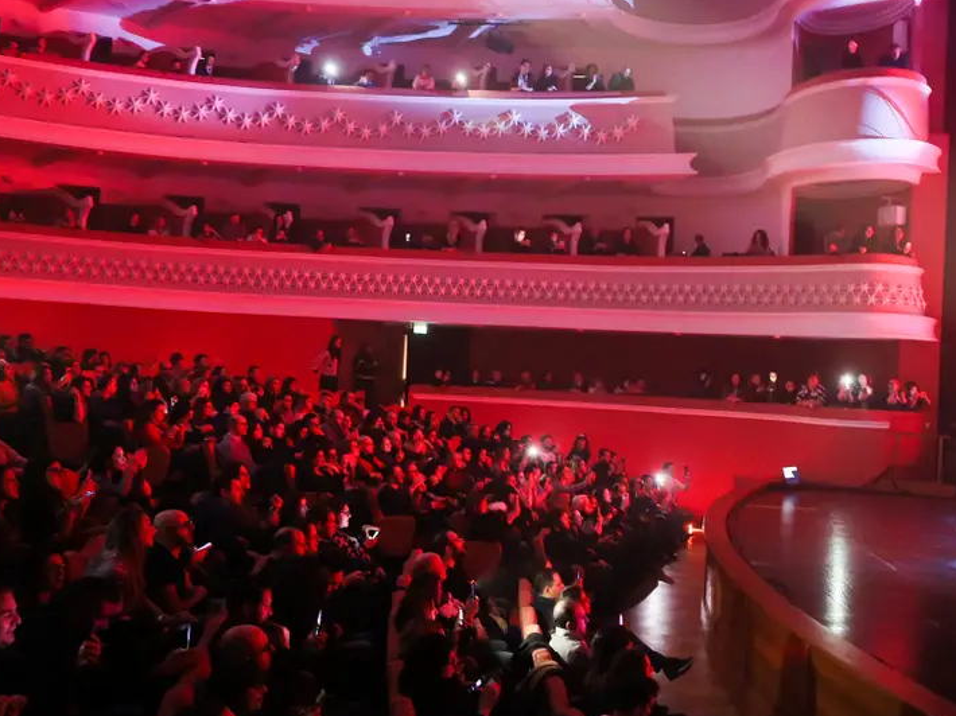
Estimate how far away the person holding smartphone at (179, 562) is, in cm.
412.5
